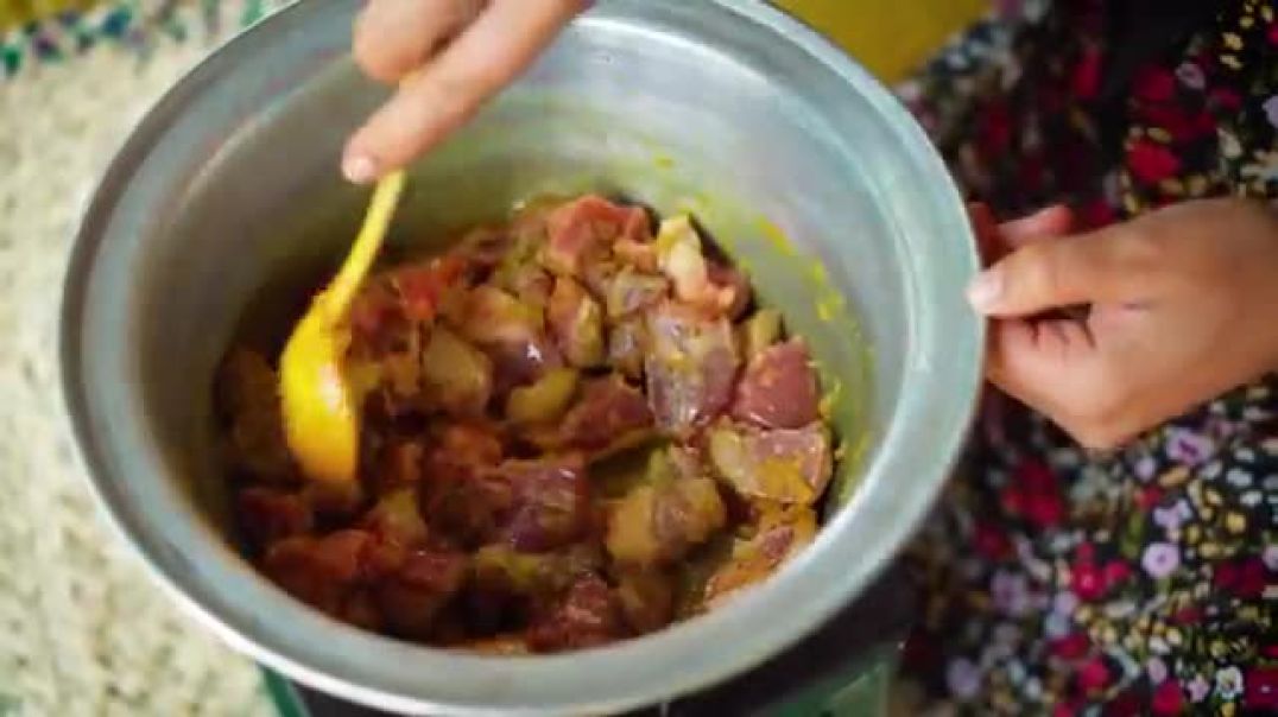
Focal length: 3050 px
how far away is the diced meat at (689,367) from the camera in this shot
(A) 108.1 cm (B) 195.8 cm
(A)

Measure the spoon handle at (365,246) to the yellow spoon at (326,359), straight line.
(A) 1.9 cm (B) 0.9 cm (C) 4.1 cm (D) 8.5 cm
(C)

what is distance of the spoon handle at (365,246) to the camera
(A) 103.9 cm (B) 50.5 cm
(A)

